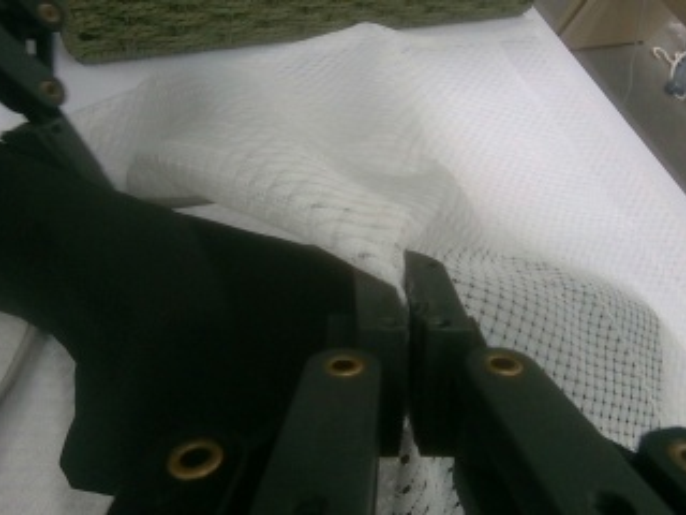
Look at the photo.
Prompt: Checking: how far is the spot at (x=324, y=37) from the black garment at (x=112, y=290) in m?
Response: 0.258 metres

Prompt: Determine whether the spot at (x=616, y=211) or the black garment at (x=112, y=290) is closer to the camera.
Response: the black garment at (x=112, y=290)

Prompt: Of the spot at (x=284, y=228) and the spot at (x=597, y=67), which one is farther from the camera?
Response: the spot at (x=597, y=67)

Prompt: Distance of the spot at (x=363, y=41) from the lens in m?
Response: 0.326 metres

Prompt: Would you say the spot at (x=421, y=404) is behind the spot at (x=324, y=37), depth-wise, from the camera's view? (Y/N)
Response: N

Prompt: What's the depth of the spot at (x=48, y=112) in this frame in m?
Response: 0.141 metres

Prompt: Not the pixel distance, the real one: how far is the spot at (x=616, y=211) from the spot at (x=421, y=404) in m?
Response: 0.311 metres

